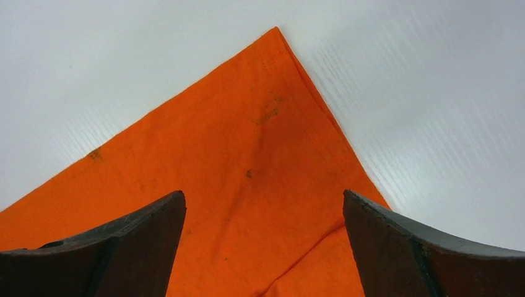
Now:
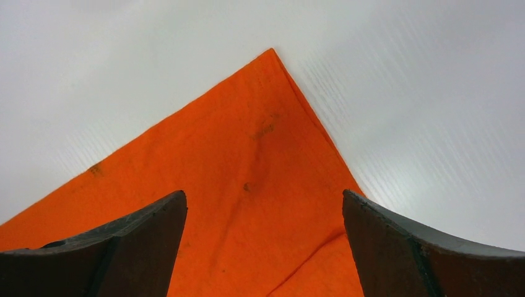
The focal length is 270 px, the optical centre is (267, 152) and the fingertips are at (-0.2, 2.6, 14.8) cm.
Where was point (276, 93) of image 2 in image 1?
[281, 75]
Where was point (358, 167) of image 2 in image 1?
[366, 154]
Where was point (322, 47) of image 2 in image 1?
[330, 26]
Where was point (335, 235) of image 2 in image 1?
[340, 224]
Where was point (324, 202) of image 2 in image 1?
[329, 190]
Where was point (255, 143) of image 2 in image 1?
[258, 128]
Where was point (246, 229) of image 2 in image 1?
[248, 217]
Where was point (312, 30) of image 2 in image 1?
[319, 8]
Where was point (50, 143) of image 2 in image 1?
[49, 128]
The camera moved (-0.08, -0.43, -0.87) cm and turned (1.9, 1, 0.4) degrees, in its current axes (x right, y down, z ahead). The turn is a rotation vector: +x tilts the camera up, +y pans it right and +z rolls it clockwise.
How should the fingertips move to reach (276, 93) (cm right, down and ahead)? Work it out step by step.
In image 1: (281, 75)
Lens distortion: small
With the camera's turn undone = (281, 75) rotated by (-1.9, -1, -0.4) degrees = (276, 85)
Disparity in y = 85 - 93 = -8 px, too small to triangulate
Depth ≈ 21.2 cm
Right of the camera = (x - centre x) × depth / focal length = (276 - 267) × 21.2 / 270 = 0.7 cm
Down from the camera = (y - centre y) × depth / focal length = (93 - 152) × 21.2 / 270 = -4.6 cm
From the fingertips = (right, down, depth) - fingertips = (0.7, -4.6, 21.2) - (-0.2, 2.6, 14.8) = (0.9, -7.2, 6.4) cm
Is that point where the fingertips would close? no
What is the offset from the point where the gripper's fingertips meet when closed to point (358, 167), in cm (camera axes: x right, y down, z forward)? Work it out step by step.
In image 1: (366, 154)
Lens distortion: small
With the camera's turn undone = (366, 154) rotated by (-1.9, -1, -0.4) degrees = (361, 162)
Disparity in y = 162 - 167 = -5 px, too small to triangulate
Depth ≈ 21.6 cm
Right of the camera = (x - centre x) × depth / focal length = (358 - 267) × 21.6 / 270 = 7.3 cm
Down from the camera = (y - centre y) × depth / focal length = (167 - 152) × 21.6 / 270 = 1.2 cm
From the fingertips = (right, down, depth) - fingertips = (7.3, 1.2, 21.6) - (-0.2, 2.6, 14.8) = (7.5, -1.4, 6.8) cm
Is that point where the fingertips would close? no
